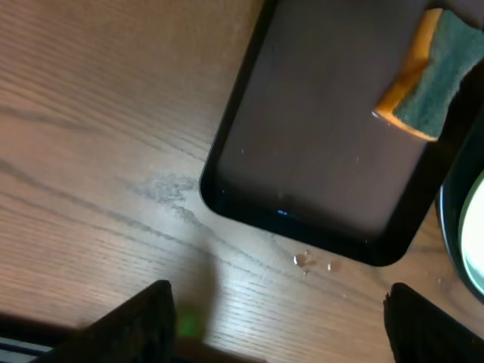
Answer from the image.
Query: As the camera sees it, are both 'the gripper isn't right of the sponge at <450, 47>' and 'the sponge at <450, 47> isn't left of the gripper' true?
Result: Yes.
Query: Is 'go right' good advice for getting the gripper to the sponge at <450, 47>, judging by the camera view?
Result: Yes.
